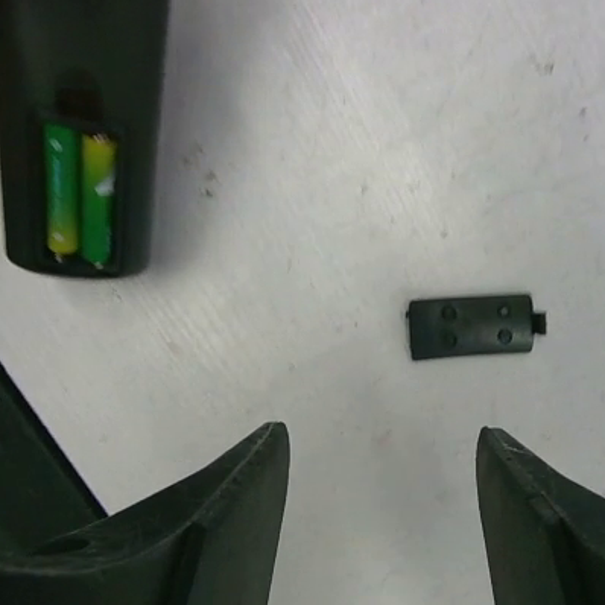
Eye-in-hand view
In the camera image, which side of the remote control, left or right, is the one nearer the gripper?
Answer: right
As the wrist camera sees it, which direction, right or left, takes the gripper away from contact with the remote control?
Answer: right
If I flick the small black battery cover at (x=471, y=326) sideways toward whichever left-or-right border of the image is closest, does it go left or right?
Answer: right
